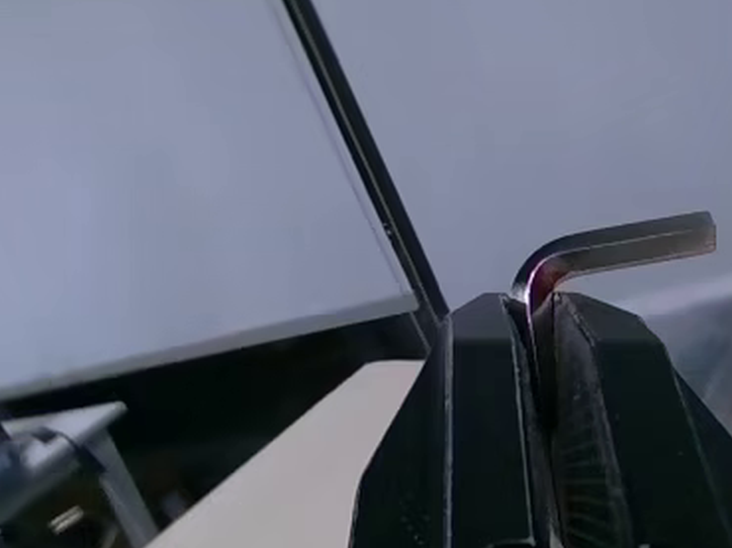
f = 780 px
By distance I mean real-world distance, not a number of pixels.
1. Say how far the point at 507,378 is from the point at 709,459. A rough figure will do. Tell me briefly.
roughly 0.02 m
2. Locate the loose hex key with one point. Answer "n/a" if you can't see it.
618,246
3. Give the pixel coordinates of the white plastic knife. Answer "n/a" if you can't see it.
n/a
